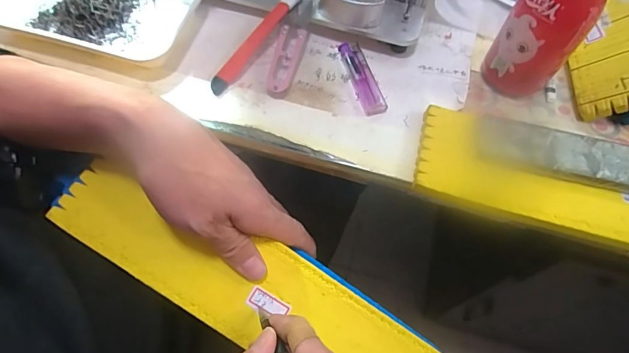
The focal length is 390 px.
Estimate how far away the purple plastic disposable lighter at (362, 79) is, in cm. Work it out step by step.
Opposite edges: (344, 42), (378, 114)
Real span ≈ 6.9 cm
Span in pixels = √((378 - 344)² + (114 - 42)²) = 80 px
Distance = focal length × real span / span in pixels = 390 × 6.9 / 80 = 33.6 cm
